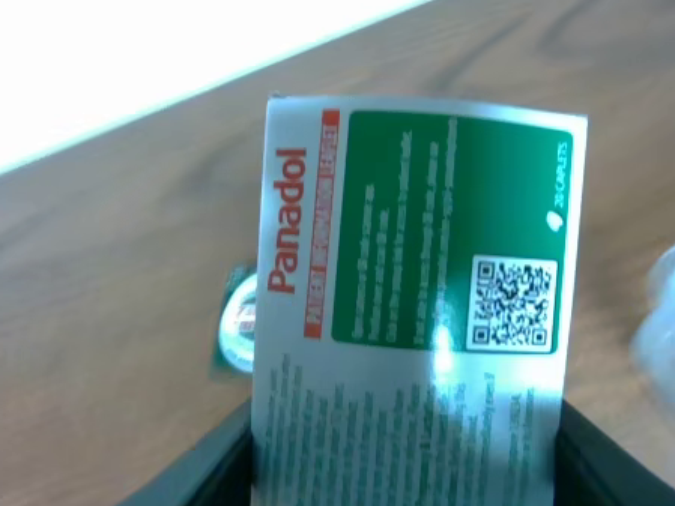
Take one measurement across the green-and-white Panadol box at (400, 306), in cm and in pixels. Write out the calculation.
Physical span ~ 4.7 cm
Opposite edges: (257, 299), (569, 316)
Span in pixels = sqrt((569 - 257)**2 + (316 - 299)**2) = 312 px
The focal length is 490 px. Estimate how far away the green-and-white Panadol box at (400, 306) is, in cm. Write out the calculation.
Distance = focal length * physical span / span in pixels = 490 * 4.7 / 312 = 7.4 cm
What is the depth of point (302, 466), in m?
0.07
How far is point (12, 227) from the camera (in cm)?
38.0
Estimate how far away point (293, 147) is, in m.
0.07
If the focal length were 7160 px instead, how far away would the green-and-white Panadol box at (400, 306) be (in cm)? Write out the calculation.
Distance = focal length * physical span / span in pixels = 7160 * 4.7 / 312 = 107.9 cm
